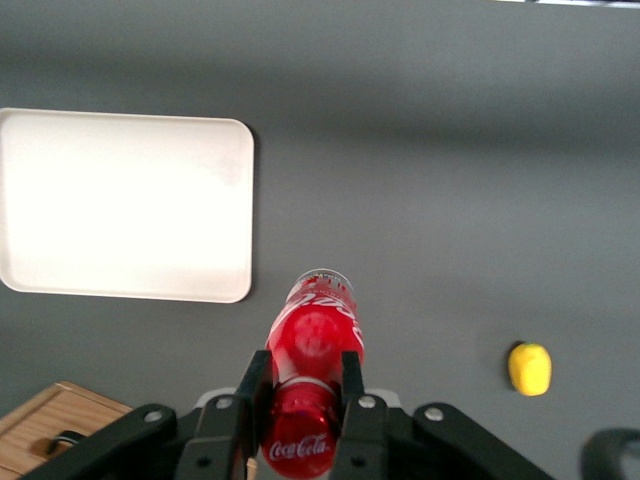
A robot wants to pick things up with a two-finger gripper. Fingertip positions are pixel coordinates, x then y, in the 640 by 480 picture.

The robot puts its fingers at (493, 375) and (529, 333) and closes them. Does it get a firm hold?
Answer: No

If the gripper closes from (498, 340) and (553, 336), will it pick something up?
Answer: No

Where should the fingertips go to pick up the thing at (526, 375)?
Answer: [[509, 386], [544, 344]]

